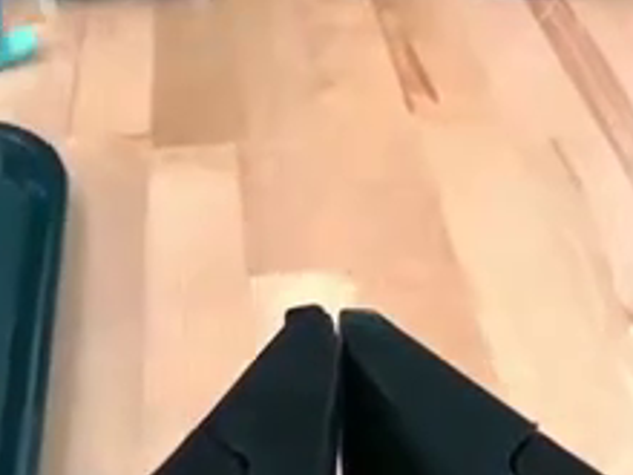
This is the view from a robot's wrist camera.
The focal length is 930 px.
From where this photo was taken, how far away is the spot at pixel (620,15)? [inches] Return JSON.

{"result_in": 22.7}

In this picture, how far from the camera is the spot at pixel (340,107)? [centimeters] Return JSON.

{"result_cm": 51.0}

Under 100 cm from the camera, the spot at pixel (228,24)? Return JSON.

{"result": true}

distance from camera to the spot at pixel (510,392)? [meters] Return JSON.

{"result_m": 0.373}

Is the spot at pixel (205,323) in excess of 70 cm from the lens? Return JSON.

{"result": false}

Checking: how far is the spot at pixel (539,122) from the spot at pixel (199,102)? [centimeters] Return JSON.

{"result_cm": 18.2}

